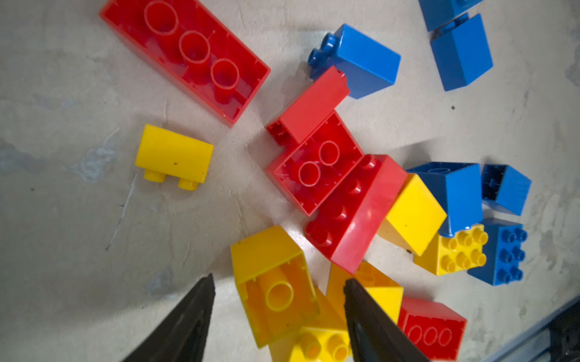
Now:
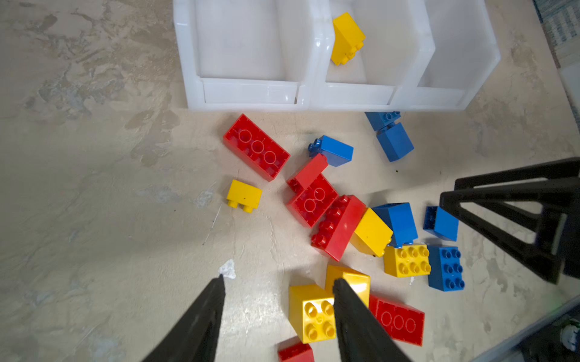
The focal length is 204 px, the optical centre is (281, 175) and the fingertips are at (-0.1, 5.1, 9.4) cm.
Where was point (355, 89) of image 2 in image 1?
out of view
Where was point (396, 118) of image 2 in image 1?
[473, 5]
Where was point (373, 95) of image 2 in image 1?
out of view
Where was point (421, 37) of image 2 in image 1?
out of view
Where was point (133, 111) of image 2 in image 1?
out of view
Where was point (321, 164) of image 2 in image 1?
[335, 92]
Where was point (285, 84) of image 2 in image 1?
out of view
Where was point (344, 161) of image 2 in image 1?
[380, 86]
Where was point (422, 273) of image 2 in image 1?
[471, 267]
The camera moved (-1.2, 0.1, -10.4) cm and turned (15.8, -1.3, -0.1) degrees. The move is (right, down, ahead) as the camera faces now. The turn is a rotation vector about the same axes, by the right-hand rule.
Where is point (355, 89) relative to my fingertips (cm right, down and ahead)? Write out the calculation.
Same point in image 1: out of view, so can't triangulate
Estimated depth ≈ 22.2 cm
Right of the camera ≈ 8.1 cm
Down from the camera ≈ -8.8 cm
From the fingertips = (right, down, depth) − fingertips = (8.1, -8.8, 22.2) − (-0.1, 5.1, 9.4) = (8.2, -13.9, 12.8) cm
Between the fingers? no
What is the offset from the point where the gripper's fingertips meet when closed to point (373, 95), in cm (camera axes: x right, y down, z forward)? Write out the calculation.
Same point in image 1: out of view, so can't triangulate
Estimated depth ≈ 23.1 cm
Right of the camera ≈ 10.6 cm
Down from the camera ≈ -8.6 cm
From the fingertips = (right, down, depth) − fingertips = (10.6, -8.6, 23.1) − (-0.1, 5.1, 9.4) = (10.7, -13.7, 13.7) cm
Between the fingers? no
